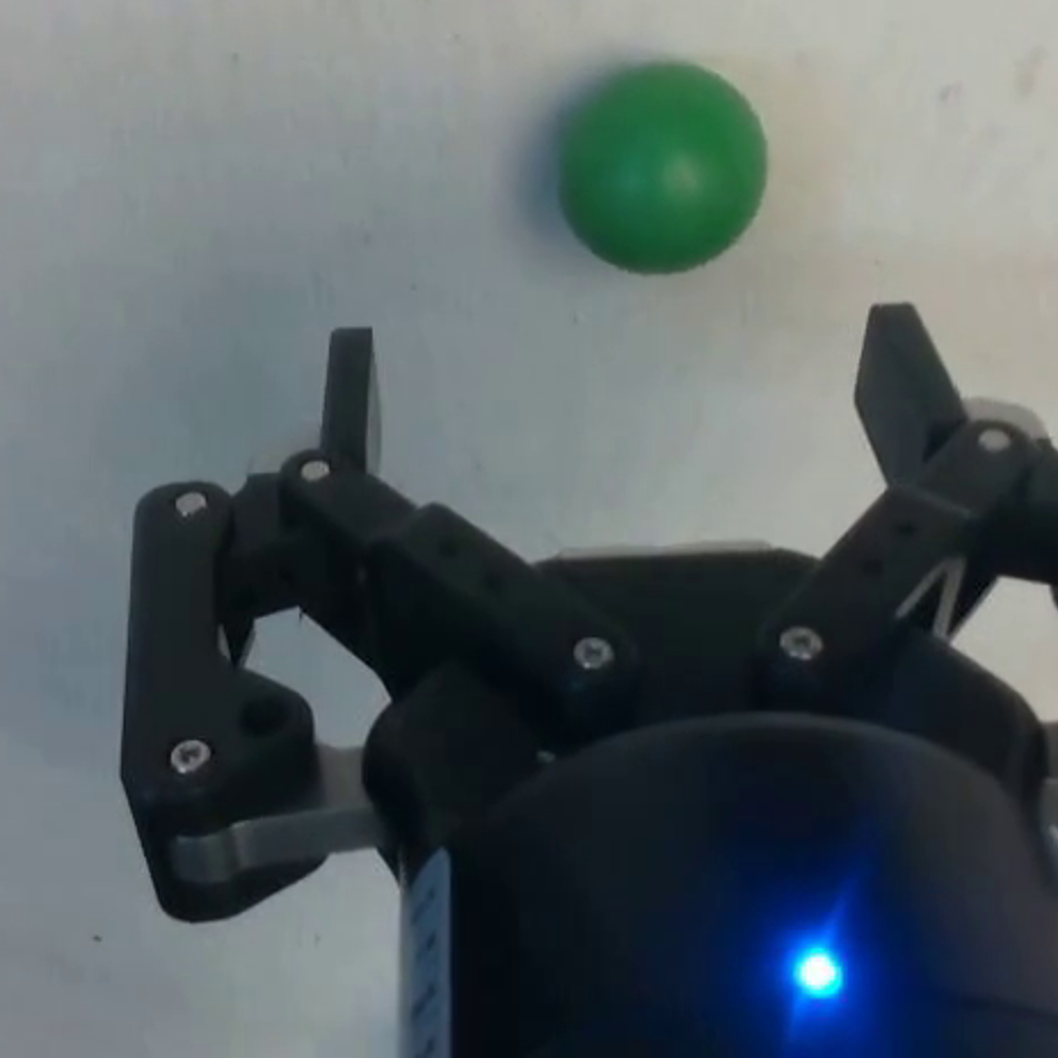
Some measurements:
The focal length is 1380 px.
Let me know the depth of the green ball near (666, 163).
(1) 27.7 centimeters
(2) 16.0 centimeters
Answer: (1) 27.7 centimeters
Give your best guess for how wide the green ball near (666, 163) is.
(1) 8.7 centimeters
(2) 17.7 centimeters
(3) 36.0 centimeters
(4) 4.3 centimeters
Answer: (4) 4.3 centimeters
